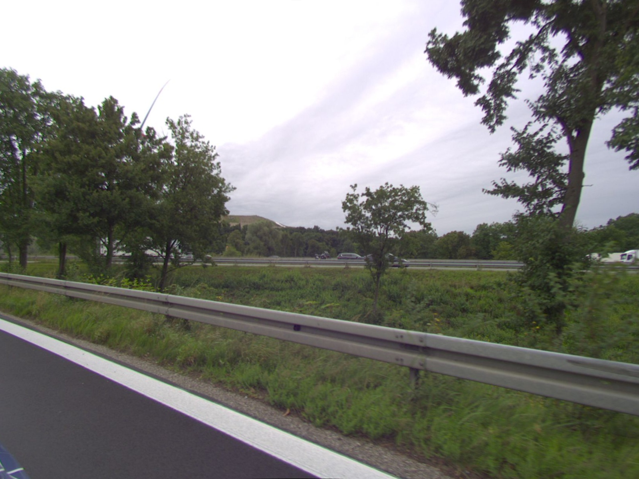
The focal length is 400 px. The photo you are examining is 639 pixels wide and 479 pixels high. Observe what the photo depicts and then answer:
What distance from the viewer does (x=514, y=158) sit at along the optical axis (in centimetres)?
929

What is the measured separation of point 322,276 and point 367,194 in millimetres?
11816

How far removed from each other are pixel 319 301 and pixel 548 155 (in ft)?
85.3

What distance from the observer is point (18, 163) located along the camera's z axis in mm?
22814

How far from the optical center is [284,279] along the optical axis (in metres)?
37.1

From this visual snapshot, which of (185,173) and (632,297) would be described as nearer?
(632,297)

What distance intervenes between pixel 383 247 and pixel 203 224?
42.4 feet

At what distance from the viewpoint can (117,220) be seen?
52.6ft

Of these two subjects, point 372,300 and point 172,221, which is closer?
point 172,221

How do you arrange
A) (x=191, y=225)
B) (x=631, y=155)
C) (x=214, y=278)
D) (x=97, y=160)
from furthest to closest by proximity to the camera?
(x=214, y=278)
(x=191, y=225)
(x=97, y=160)
(x=631, y=155)

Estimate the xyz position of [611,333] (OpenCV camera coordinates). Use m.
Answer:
(18.63, 5.85, 26.52)

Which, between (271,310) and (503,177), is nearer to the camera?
(503,177)

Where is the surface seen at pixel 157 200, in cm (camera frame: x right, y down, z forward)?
(-786, -185, 1888)

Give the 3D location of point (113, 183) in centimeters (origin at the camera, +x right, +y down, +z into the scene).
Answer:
(-844, -222, 1590)

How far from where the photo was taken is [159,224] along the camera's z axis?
1898 centimetres

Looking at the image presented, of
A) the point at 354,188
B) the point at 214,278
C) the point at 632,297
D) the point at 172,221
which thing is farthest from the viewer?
the point at 214,278

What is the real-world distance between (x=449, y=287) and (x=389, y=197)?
9.86 meters

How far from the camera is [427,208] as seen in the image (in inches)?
1159

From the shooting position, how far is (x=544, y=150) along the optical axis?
360 inches

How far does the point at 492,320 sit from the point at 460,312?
7.42 ft

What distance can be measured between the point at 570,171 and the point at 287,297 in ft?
91.6

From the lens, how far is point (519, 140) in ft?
31.7

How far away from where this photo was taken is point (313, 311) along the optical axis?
32265 mm
